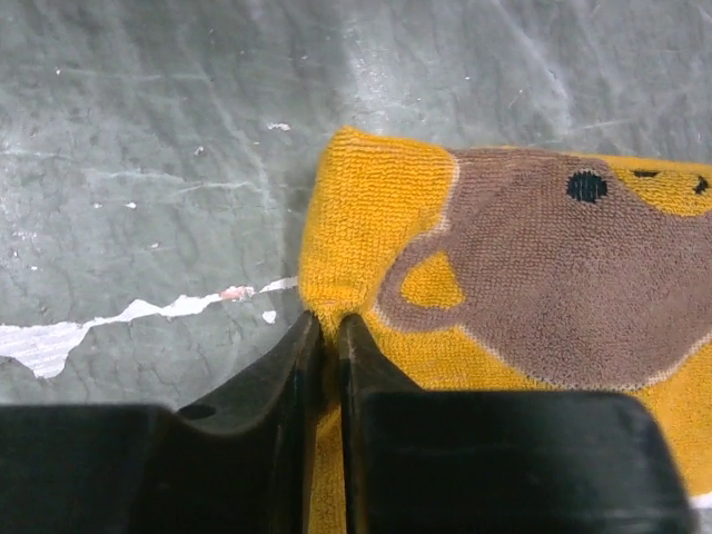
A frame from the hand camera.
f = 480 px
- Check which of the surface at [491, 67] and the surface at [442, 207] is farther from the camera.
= surface at [491, 67]
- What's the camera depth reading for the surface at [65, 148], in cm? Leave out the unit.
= 13.4
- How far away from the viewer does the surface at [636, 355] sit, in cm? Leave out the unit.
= 16.3
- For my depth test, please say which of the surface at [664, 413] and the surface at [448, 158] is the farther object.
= surface at [664, 413]
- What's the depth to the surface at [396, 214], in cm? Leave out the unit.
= 13.9
